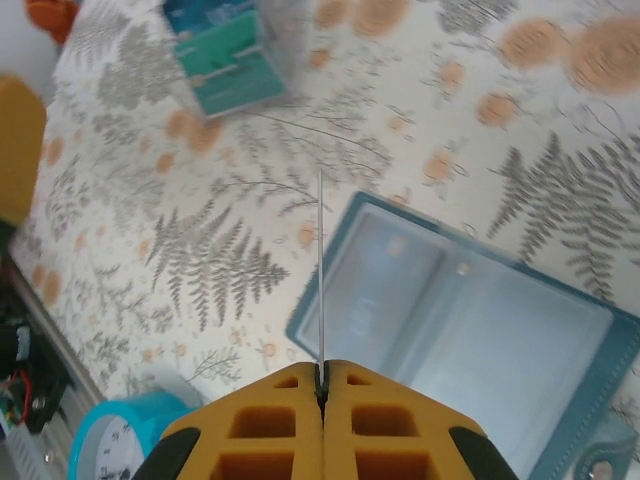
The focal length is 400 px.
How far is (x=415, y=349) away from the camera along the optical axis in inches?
8.24

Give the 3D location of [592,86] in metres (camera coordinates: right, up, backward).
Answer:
(0.134, 0.076, -0.193)

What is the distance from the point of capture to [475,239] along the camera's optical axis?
207 mm

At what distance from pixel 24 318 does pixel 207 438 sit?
51.2 centimetres

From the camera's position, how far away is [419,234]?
217 millimetres

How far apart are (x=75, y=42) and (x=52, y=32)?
4.48 inches

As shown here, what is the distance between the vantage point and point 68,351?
1.302 feet

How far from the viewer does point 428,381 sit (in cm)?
20.4

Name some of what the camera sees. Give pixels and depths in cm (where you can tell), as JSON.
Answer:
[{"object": "clear sleeve", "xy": [225, 60]}, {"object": "blue clock", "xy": [110, 440], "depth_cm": 29.5}]

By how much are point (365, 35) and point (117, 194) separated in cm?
28.9

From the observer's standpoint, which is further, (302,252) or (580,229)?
(302,252)

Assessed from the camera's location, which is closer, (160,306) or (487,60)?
(487,60)

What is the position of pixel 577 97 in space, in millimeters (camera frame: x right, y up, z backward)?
(129, 71, -196)

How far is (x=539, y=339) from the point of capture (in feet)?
0.587

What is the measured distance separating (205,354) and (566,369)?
23.3 centimetres

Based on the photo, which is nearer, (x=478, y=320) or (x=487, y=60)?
(x=478, y=320)

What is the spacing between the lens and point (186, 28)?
31.1 centimetres

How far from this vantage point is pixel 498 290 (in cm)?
19.2
